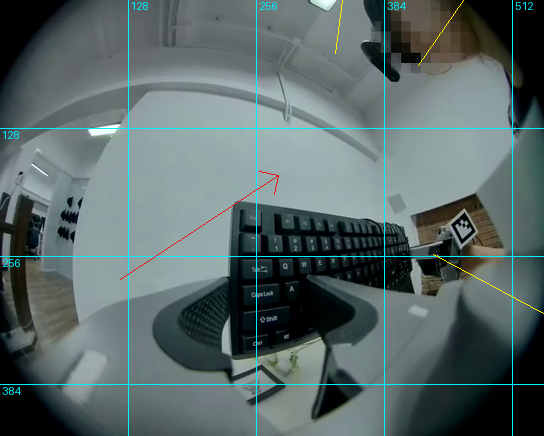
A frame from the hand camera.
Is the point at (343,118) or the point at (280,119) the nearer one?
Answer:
The point at (280,119)
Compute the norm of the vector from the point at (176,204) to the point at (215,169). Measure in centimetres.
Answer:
About 21.5cm
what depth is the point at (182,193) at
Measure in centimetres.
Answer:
About 43.5cm
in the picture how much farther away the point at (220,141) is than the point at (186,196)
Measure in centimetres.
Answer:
About 11.1cm
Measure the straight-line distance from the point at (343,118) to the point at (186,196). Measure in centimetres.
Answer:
About 167.2cm
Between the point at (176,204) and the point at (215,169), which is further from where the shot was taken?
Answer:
The point at (215,169)
